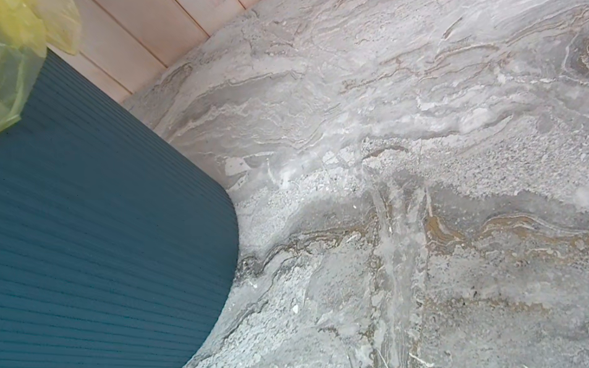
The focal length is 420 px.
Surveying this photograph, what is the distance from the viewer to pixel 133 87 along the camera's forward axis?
25.51 inches

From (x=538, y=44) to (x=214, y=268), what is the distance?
0.986ft

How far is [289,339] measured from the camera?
31.0cm

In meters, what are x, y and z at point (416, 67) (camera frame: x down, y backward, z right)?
(-0.094, -0.348, 0.106)

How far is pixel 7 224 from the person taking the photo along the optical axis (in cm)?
22.5

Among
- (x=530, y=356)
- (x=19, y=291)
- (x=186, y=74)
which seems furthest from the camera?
(x=186, y=74)

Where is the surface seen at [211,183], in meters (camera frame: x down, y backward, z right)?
(0.000, -0.392, -0.073)

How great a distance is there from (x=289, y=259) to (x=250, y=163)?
0.373ft

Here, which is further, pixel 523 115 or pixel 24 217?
pixel 523 115

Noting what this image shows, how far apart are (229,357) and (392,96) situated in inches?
9.45

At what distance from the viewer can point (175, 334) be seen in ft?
1.082

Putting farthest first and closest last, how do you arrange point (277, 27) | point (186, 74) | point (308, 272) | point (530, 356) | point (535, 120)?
point (186, 74) > point (277, 27) > point (308, 272) > point (535, 120) > point (530, 356)

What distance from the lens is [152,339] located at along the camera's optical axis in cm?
31.6

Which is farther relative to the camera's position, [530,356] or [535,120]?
[535,120]

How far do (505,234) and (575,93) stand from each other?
10.5cm

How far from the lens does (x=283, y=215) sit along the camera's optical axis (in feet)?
1.193

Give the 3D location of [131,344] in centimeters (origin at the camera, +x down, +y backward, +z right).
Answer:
(10.4, -30.6, -11.0)

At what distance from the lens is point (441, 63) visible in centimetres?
33.4

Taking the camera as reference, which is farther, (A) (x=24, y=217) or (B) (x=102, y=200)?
(B) (x=102, y=200)

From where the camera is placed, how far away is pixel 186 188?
0.344m

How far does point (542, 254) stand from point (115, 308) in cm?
27.0

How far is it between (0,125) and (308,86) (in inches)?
10.26

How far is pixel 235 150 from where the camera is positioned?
436mm
